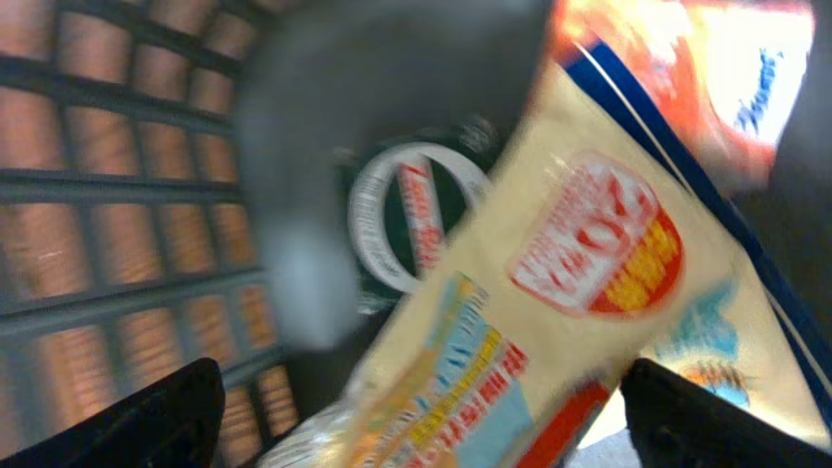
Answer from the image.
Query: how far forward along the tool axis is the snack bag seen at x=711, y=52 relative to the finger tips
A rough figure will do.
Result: Roughly 7 centimetres
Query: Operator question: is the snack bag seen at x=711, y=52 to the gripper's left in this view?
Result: No
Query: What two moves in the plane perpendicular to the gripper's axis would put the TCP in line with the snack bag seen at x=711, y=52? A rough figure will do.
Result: Right: 9 centimetres; up: 7 centimetres
